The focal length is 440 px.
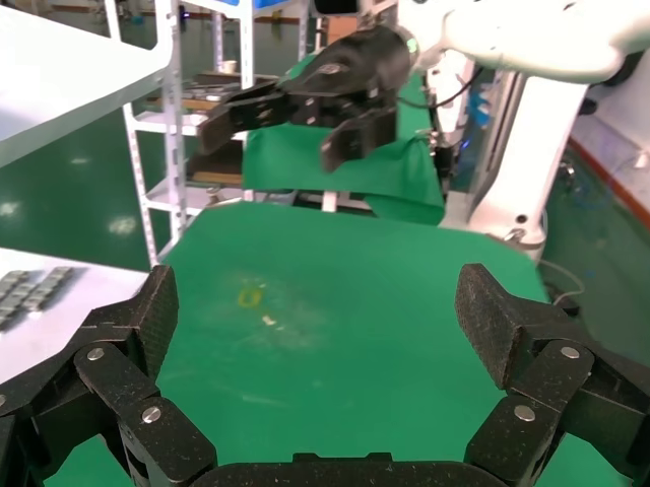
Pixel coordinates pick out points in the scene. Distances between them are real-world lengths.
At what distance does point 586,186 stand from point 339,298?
3.370m

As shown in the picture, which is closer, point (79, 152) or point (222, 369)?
point (222, 369)

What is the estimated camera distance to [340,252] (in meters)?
0.745

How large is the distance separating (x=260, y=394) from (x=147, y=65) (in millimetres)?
437

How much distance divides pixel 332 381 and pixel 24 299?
54.1 cm

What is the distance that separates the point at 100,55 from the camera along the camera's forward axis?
0.553 meters

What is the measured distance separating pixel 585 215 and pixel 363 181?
2.175 metres

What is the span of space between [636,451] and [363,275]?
1.953ft

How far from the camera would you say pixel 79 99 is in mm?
432

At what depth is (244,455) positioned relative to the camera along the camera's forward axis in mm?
428

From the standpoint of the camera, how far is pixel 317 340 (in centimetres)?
57.4

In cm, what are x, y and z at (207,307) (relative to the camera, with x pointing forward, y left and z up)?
(59.6, 16.2, -8.9)

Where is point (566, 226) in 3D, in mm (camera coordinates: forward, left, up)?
(2830, -1463, 101)

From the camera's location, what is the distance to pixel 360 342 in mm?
579

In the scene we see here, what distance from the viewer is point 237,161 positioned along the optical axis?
1.860 m

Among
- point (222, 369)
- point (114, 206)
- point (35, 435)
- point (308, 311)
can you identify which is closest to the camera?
point (35, 435)

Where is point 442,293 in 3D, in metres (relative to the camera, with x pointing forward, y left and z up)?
(0.684, -0.175, -0.076)

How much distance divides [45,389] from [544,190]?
6.355 ft

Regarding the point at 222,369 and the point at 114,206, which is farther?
the point at 114,206

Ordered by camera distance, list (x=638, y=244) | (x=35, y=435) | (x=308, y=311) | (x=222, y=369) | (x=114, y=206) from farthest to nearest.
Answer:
(x=638, y=244) > (x=114, y=206) > (x=308, y=311) > (x=222, y=369) > (x=35, y=435)

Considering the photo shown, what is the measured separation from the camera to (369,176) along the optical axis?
1438mm

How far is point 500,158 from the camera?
5.917 ft
